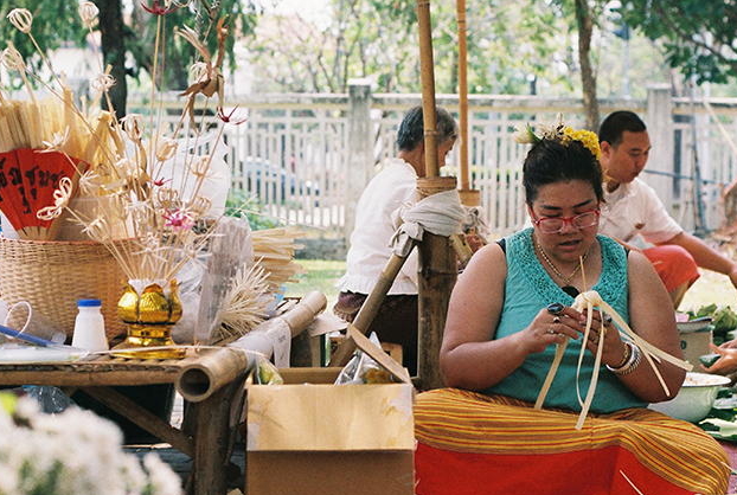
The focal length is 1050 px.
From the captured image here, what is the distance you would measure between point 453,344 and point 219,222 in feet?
2.70

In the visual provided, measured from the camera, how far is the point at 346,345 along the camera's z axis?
11.8 ft

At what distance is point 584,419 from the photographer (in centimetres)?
310

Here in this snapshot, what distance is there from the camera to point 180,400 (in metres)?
5.34

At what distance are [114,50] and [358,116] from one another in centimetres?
261

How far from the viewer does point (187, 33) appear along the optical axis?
9.64 ft

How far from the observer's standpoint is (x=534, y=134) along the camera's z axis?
3.42 metres

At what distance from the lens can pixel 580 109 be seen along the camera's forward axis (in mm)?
11206

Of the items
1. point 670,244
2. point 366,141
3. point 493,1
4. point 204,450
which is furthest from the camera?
point 493,1

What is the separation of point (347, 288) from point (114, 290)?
1923 mm

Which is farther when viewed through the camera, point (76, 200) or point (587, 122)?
point (587, 122)

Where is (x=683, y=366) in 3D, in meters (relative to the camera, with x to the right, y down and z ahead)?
(0.94, 0.35, 3.11)

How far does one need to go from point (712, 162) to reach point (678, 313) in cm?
633

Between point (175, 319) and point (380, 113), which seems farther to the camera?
point (380, 113)

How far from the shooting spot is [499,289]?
3.32 meters

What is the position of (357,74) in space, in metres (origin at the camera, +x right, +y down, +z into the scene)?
(-0.21, -3.19, 19.46)

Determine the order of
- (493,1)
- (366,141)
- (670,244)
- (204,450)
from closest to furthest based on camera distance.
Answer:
(204,450) → (670,244) → (366,141) → (493,1)

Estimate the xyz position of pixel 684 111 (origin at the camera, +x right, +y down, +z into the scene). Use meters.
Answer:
(3.33, -1.43, 11.09)

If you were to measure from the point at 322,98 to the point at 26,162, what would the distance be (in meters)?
8.39

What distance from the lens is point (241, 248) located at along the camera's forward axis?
11.2 feet

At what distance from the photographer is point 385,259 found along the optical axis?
4680 millimetres

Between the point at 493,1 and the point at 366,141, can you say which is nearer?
the point at 366,141

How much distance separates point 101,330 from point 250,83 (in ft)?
76.7
